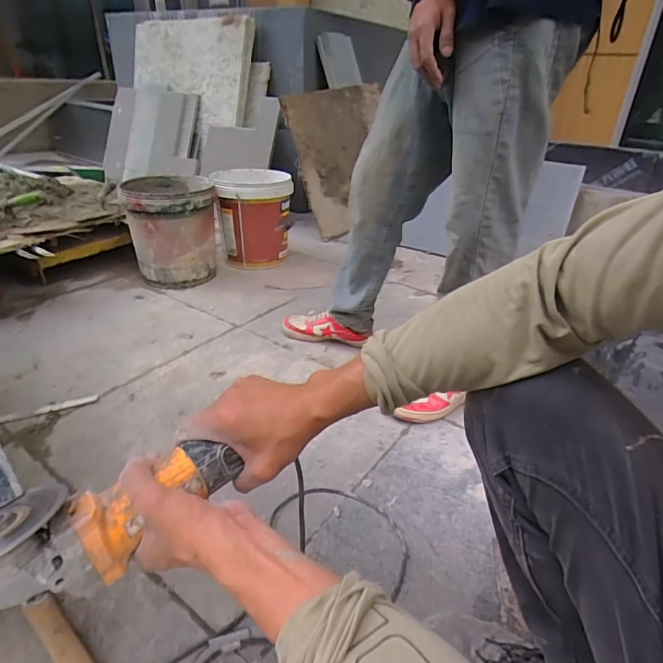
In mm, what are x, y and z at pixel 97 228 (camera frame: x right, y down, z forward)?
(-840, -369, 1614)

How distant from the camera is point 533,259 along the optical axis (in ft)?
1.160

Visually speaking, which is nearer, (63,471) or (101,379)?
(63,471)

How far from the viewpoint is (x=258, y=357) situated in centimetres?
122.7

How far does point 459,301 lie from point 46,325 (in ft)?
4.359

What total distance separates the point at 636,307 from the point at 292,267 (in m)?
1.603

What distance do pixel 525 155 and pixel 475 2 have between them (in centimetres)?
23.4

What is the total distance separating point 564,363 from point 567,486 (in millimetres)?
96

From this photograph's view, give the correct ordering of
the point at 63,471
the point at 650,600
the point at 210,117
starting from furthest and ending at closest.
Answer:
the point at 210,117
the point at 63,471
the point at 650,600

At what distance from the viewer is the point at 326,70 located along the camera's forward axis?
93.70 inches

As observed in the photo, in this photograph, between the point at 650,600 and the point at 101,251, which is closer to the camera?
the point at 650,600

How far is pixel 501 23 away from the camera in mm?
649

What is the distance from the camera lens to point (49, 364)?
3.764 ft

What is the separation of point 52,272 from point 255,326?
32.45 inches

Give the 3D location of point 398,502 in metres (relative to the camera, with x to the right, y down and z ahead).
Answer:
(0.120, 0.309, 0.812)

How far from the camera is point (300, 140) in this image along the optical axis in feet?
6.813

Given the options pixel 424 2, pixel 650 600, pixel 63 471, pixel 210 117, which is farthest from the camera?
pixel 210 117

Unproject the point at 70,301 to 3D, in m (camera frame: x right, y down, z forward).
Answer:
(-0.858, -0.098, 1.480)

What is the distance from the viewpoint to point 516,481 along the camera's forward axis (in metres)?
0.383

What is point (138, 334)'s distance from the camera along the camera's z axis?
51.66 inches

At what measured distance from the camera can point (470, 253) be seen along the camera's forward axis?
0.849 m

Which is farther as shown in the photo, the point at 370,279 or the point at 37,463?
the point at 370,279

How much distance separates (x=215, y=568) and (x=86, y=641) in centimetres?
42.1
